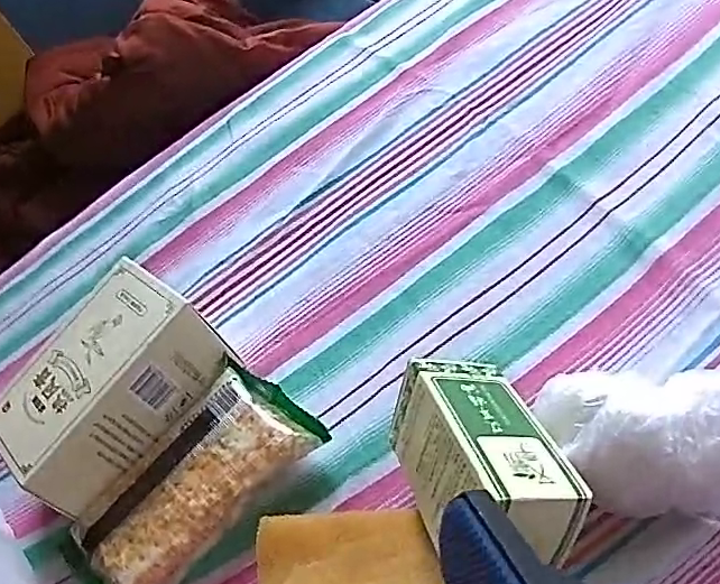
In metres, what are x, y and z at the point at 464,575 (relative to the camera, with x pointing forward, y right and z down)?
(0.105, 0.019, 0.045)

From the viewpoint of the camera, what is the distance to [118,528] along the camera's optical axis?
0.792ft

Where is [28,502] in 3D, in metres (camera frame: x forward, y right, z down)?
(0.285, -0.152, 0.100)

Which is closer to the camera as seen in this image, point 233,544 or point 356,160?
point 233,544

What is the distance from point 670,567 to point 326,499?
123mm

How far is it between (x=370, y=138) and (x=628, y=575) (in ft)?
0.786

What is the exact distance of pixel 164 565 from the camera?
8.96 inches

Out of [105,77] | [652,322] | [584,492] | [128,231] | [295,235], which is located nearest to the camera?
[584,492]

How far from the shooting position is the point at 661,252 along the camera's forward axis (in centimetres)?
24.7

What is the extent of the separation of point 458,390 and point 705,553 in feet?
0.314

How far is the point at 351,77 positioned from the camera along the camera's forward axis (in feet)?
1.255

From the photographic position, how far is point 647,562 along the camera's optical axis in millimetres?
187

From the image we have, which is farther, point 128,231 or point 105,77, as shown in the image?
point 105,77

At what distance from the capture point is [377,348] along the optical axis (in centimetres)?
27.2

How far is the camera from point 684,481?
0.175 metres

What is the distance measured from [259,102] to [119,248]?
0.398 feet

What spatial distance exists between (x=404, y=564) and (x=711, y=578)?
9.6cm

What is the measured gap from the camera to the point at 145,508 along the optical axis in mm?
242

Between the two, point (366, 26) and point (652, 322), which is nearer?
point (652, 322)

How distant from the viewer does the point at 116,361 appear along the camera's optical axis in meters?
0.250

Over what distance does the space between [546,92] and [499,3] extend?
0.088 meters

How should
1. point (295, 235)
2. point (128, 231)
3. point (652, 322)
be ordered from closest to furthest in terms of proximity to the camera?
point (652, 322), point (295, 235), point (128, 231)

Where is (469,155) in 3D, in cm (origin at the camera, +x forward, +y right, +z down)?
(31.5, 5.2, -6.3)
